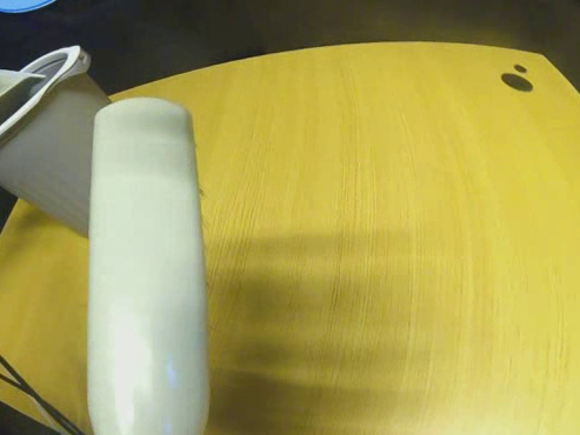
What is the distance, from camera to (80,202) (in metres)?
0.42

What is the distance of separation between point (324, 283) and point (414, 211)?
0.455ft

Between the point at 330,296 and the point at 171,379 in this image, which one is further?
the point at 330,296

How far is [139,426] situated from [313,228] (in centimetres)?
35.1

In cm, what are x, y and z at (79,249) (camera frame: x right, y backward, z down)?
(-32.2, -51.3, 5.0)

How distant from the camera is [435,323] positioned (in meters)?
0.32

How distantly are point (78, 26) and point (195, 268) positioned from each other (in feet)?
2.53

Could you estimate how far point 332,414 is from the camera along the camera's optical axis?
0.29 meters

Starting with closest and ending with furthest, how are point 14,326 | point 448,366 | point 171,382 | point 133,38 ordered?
1. point 171,382
2. point 448,366
3. point 14,326
4. point 133,38

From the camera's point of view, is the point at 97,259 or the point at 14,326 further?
the point at 14,326

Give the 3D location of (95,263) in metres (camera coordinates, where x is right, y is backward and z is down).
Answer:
(-0.051, -0.090, 0.013)

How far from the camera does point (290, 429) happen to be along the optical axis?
0.933 feet

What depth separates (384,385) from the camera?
298 millimetres

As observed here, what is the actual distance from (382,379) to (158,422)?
0.892 ft

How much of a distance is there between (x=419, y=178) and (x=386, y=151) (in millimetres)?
61

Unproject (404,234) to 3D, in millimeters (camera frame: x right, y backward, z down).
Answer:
(122, -388, 14)

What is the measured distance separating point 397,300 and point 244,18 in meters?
0.60

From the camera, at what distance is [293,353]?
33.2 cm

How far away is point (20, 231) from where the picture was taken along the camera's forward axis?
0.61 m

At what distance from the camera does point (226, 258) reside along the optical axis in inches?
16.27

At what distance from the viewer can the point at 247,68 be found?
688 mm

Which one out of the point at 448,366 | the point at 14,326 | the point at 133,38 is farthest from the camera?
the point at 133,38

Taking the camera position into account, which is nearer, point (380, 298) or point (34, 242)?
point (380, 298)
